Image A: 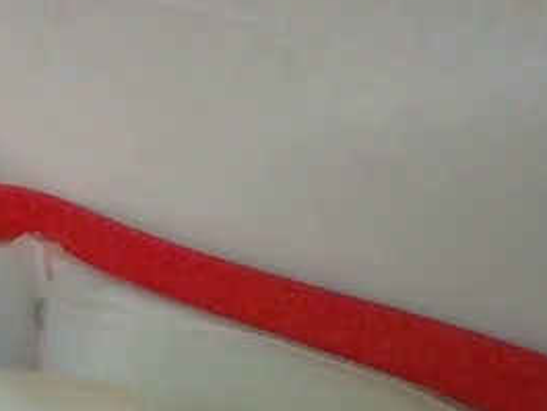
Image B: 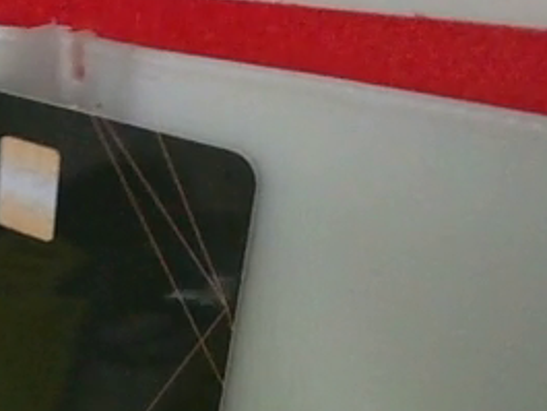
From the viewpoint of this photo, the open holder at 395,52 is 7.6 centimetres away.
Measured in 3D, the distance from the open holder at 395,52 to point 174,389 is 4.5 centimetres.
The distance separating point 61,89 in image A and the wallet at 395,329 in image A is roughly 5.3 centimetres.
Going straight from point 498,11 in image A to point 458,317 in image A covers 2.9 centimetres.
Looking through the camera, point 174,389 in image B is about 9.4 centimetres away.
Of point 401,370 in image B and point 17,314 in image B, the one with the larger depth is point 17,314 in image B.
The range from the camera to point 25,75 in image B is 10.0 centimetres.
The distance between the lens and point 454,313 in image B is 7.7 centimetres.
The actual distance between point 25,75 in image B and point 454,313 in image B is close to 5.9 centimetres.
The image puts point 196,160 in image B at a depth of 8.8 centimetres.
